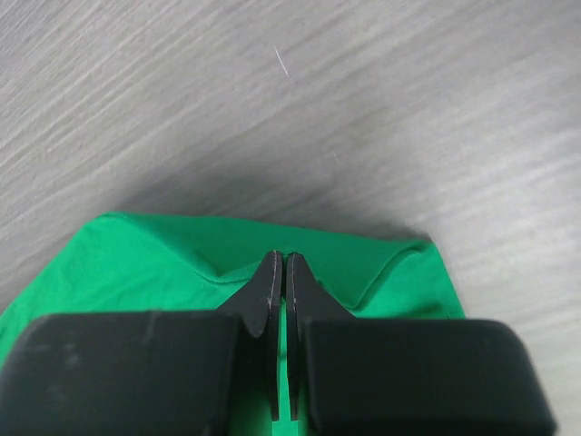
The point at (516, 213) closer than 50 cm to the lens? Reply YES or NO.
YES
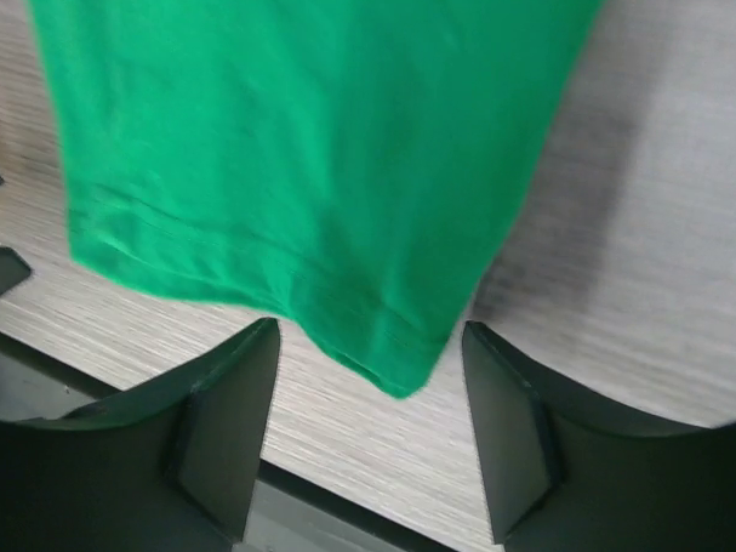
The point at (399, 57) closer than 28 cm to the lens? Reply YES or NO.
YES
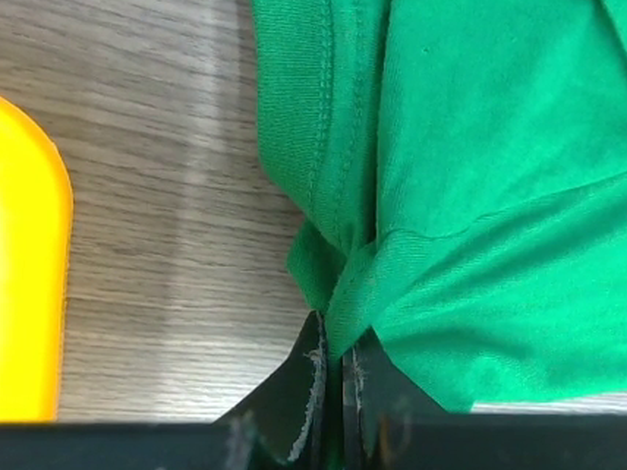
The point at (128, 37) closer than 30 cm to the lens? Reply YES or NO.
YES
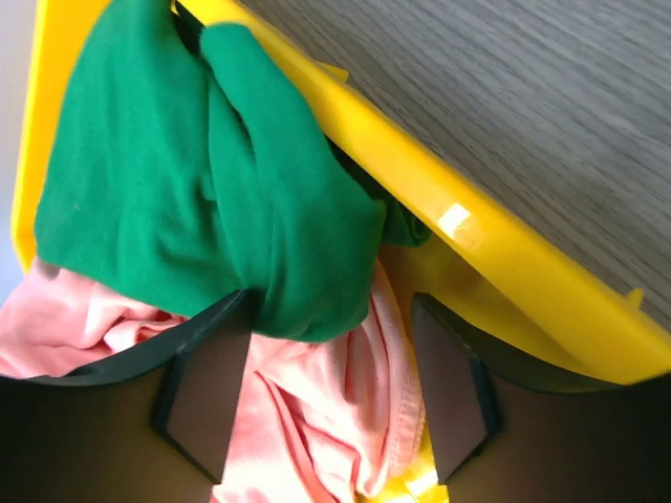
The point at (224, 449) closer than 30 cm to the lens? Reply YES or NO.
YES
